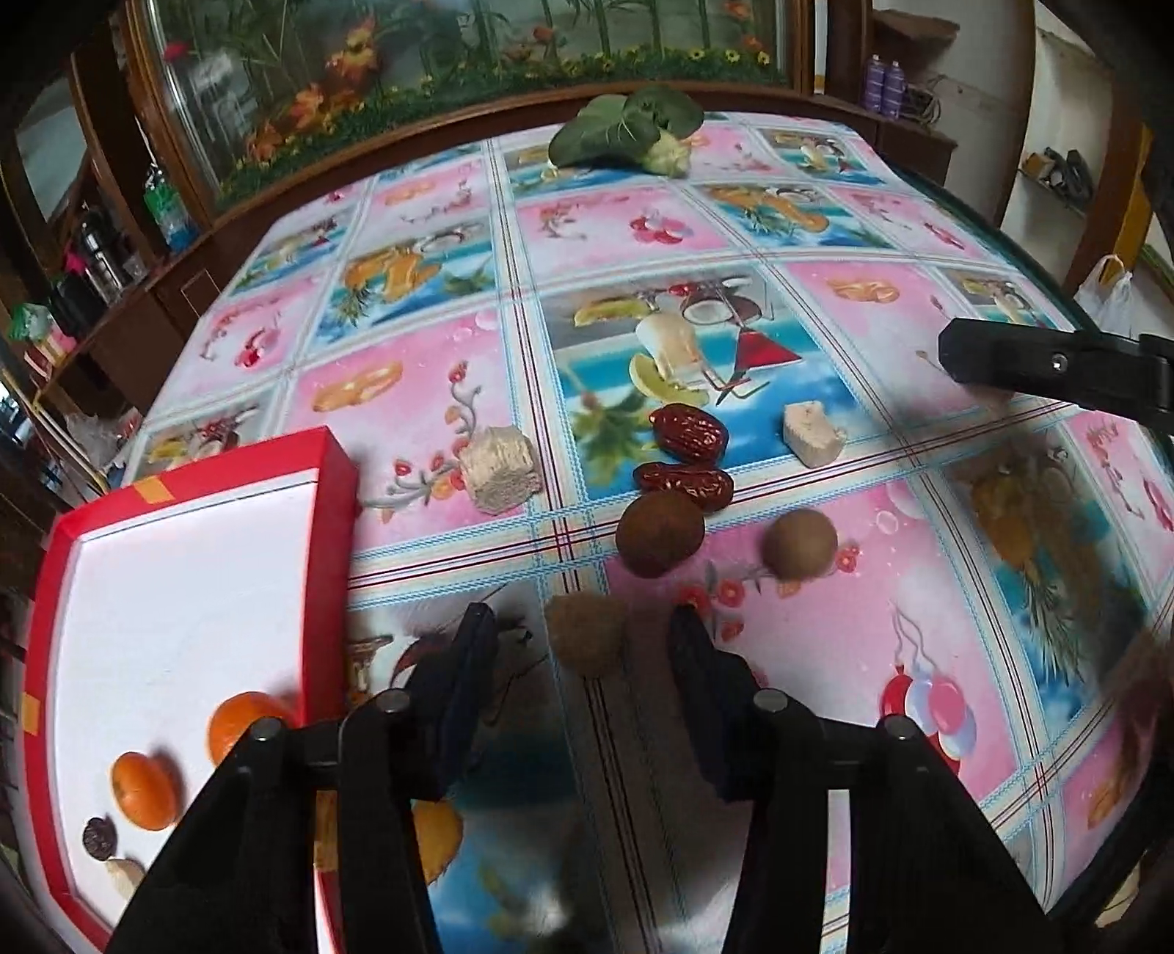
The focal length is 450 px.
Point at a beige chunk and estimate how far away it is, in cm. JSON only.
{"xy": [499, 461], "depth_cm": 14.3}
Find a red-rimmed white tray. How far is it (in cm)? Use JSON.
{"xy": [218, 617], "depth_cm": 13.7}
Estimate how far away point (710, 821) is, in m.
0.098
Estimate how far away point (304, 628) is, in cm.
10.9
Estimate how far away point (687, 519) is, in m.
0.128
